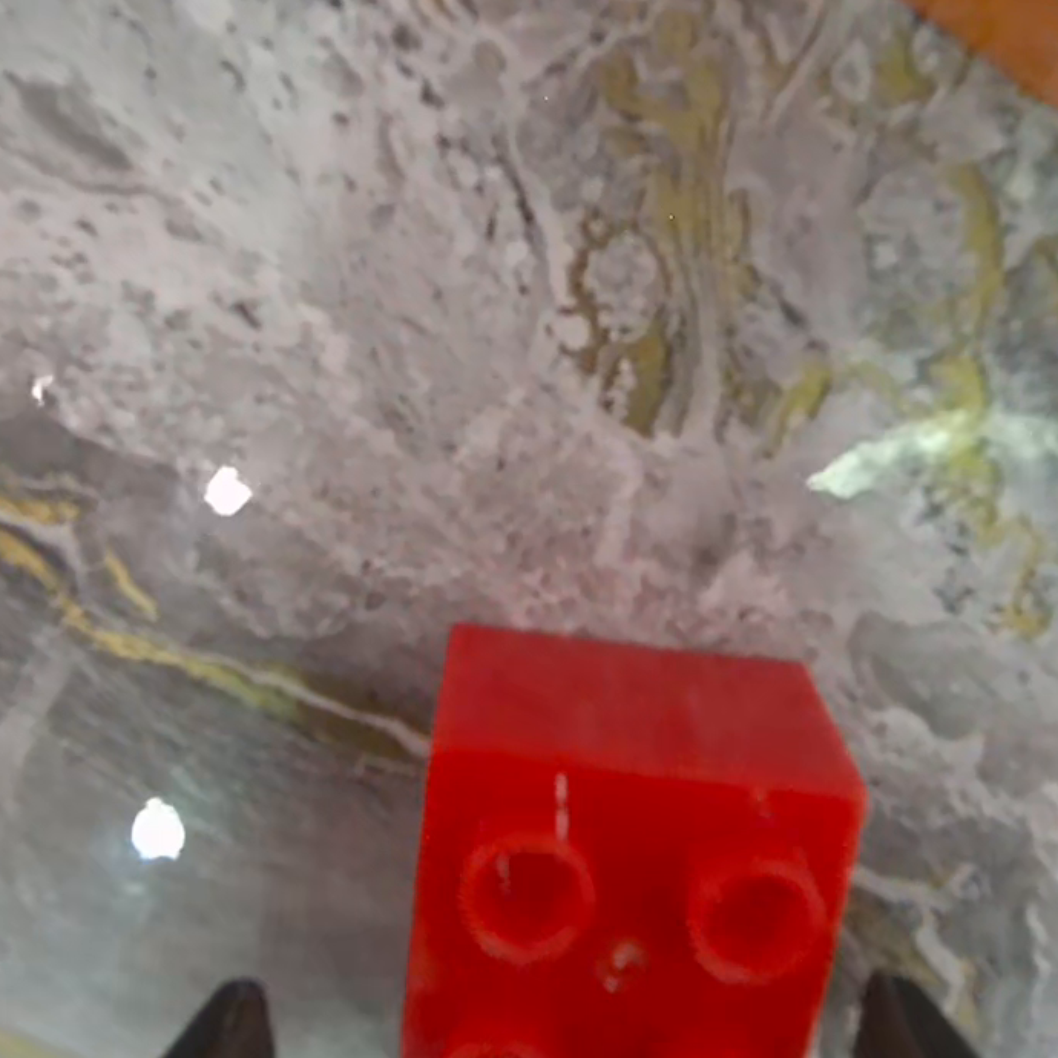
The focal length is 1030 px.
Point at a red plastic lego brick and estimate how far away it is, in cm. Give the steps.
Location: (640, 827)
Endpoints: (408, 967), (816, 1014)
Apparent size = √((816 - 408)² + (1014 - 967)²) = 411 px
Real size ≈ 3.0 cm
Depth = focal length · real size / apparent size = 1030 · 3.0 / 411 = 7.5 cm
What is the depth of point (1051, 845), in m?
0.098
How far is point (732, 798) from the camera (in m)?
0.073
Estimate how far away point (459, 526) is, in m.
0.088
